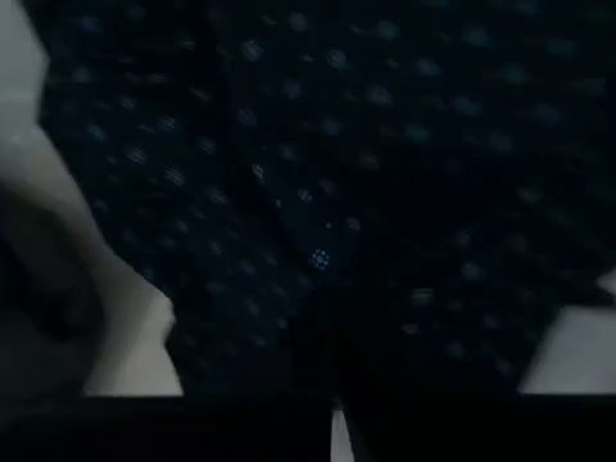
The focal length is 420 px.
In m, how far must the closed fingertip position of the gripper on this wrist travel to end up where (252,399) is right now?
0.076

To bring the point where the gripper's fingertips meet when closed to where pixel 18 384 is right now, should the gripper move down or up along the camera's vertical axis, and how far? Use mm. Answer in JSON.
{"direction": "down", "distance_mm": 40}

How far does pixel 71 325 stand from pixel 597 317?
241 millimetres

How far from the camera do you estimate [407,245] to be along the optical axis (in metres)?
0.172

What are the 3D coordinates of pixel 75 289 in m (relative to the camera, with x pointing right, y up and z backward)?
(-0.098, -0.025, -0.172)

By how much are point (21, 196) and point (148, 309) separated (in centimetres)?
7.8

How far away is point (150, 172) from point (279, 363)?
0.420 ft

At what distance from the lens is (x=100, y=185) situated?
0.569 ft

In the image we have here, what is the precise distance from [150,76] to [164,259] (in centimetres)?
7.8

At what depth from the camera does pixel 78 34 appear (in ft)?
0.517

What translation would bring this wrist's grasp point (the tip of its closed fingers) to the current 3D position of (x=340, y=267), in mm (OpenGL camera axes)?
(5, 5, -66)

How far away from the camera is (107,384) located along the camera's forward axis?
0.702ft

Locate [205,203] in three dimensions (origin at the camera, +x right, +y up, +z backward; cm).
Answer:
(-4.3, 1.1, -17.3)

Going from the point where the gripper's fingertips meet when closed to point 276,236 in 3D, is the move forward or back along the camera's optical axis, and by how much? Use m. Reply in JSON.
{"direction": "forward", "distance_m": 0.066}

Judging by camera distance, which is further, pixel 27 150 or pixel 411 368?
pixel 27 150

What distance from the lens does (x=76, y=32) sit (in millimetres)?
158

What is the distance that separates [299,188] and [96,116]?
0.280ft

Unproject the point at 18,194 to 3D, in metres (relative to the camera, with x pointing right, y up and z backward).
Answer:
(-0.134, 0.017, -0.188)

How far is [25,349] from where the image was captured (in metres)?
0.158

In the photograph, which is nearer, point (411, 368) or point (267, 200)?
point (411, 368)

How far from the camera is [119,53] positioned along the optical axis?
0.523 ft

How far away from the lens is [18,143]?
0.605ft

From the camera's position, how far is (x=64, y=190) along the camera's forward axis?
19.0 centimetres

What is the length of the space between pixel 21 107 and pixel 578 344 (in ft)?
0.929

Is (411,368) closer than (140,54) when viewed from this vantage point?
Yes
